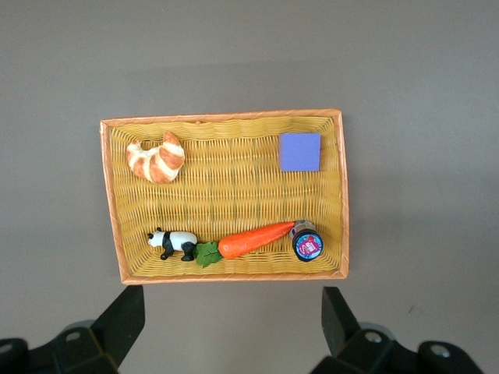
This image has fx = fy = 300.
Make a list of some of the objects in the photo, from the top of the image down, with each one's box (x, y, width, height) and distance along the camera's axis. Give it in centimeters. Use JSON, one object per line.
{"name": "yellow wicker basket", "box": [100, 109, 249, 175], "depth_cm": 55.8}
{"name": "croissant", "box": [126, 131, 59, 53], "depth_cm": 50.9}
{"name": "blue block", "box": [279, 133, 41, 38], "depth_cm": 48.5}
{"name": "small jar", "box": [289, 220, 35, 42], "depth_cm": 48.2}
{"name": "orange carrot", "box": [218, 222, 77, 37], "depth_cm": 53.8}
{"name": "panda figurine", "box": [147, 228, 50, 33], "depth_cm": 54.6}

